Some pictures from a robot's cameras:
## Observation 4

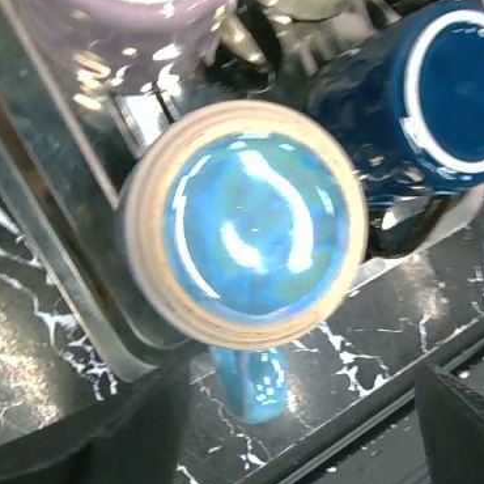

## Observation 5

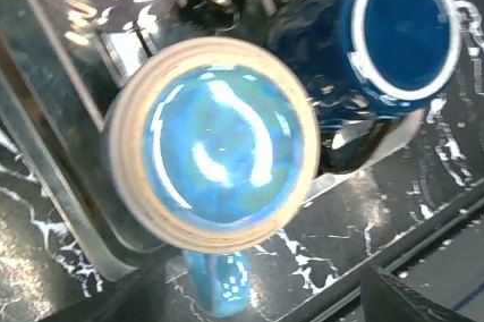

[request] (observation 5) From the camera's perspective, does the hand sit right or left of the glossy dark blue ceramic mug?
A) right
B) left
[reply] B) left
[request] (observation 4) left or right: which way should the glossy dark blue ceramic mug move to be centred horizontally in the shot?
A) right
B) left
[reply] B) left
